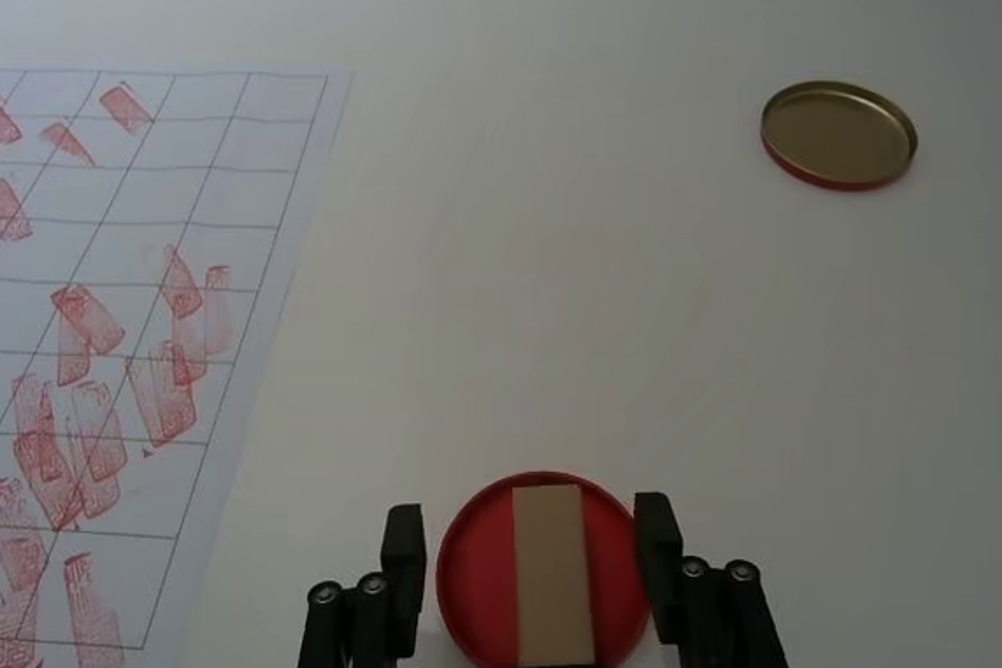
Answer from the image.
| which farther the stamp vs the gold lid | the gold lid |
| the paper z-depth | 251 mm |
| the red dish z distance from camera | 203 mm |
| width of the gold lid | 67 mm |
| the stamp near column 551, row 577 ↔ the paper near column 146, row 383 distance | 164 mm |
